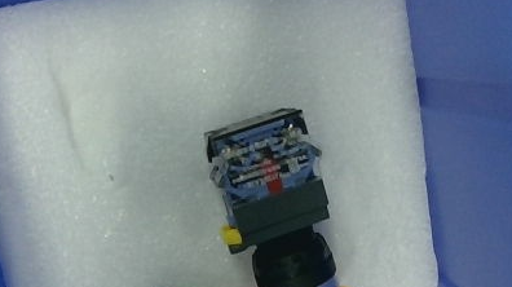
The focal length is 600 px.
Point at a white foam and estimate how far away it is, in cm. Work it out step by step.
Position in the image: (88, 93)
Edges: (0, 259), (425, 203)
Span in the image = sqrt((425 - 0)^2 + (259 - 203)^2) = 429 px
Real span ≈ 17.1 cm
Depth = focal length * real span / span in the image = 600 * 17.1 / 429 = 23.9 cm
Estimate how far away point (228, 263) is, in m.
0.240
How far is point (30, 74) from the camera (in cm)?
22.7
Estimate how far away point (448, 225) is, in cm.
23.2
